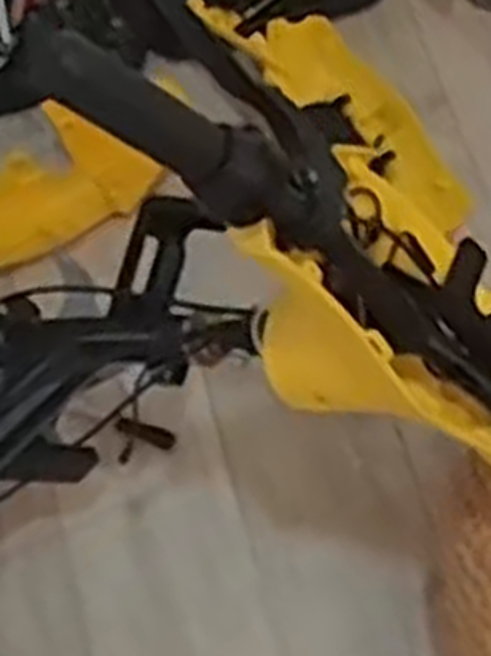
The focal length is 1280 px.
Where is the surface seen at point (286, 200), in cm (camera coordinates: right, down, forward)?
(2.4, -7.3, 73.4)

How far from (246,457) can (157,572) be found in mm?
160

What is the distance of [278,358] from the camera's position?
88.4 centimetres

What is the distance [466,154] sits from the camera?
1.60 metres

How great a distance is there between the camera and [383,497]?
4.740 feet

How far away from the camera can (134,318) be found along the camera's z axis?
1.05 meters

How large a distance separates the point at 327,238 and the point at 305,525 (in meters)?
0.74

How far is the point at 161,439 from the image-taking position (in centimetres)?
146.6

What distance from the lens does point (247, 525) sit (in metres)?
1.44

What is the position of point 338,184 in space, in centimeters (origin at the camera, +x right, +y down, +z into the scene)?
(5.7, -8.7, 77.6)

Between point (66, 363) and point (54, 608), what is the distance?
375mm

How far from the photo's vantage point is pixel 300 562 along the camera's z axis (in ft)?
4.68

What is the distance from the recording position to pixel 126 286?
3.496 ft

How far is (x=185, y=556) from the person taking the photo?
4.709ft

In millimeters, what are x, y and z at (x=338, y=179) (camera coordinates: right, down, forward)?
(57, -90, 778)
